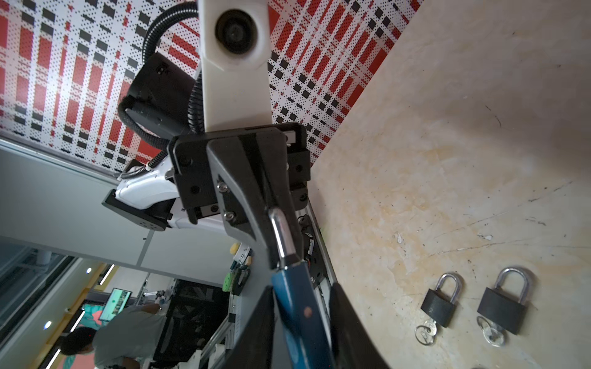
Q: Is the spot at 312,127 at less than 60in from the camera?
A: yes
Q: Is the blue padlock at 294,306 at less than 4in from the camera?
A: yes
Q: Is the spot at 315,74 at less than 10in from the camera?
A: no
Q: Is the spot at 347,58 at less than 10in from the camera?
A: no
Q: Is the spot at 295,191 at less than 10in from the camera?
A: yes
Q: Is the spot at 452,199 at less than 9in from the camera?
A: no
